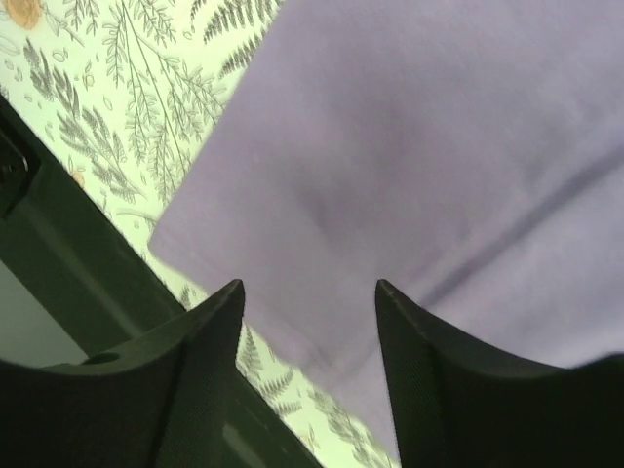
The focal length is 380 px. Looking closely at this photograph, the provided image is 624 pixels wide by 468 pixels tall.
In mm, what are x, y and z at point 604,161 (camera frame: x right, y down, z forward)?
(118, -31, 153)

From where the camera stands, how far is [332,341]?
0.761 feet

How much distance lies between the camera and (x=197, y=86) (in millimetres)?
200

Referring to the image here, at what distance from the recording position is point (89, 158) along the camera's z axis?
0.793 feet

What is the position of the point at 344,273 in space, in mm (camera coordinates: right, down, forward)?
(18, 19, 212)

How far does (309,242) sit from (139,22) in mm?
145

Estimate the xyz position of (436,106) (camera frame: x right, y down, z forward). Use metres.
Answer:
(0.054, -0.058, 0.167)

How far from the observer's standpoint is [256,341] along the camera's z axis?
252 mm

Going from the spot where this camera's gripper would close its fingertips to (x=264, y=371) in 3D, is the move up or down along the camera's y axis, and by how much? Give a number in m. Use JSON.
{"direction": "down", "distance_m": 0.072}

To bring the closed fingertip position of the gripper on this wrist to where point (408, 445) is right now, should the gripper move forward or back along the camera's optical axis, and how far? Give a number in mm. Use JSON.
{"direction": "back", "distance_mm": 51}

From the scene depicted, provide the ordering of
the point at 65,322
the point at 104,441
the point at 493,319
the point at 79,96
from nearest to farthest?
the point at 104,441, the point at 493,319, the point at 79,96, the point at 65,322

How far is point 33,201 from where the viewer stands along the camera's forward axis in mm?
273

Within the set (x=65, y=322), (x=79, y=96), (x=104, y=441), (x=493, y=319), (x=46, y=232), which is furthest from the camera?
(x=65, y=322)

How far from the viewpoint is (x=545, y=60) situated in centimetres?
14.8

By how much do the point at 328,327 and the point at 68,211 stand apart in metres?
0.197

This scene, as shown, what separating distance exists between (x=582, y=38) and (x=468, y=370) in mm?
145

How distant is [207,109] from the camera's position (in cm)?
20.3

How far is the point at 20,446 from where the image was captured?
41 mm

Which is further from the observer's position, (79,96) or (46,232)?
(46,232)

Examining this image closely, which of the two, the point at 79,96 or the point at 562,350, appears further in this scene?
the point at 79,96

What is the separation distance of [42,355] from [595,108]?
436mm

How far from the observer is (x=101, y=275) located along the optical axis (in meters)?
0.279

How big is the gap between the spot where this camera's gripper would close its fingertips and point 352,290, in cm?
7.0

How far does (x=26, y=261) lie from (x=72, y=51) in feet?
0.579

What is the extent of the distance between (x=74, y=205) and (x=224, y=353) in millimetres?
208

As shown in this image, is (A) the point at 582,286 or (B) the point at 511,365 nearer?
(B) the point at 511,365

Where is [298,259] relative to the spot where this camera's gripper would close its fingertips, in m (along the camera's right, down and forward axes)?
(-0.006, -0.007, 0.069)
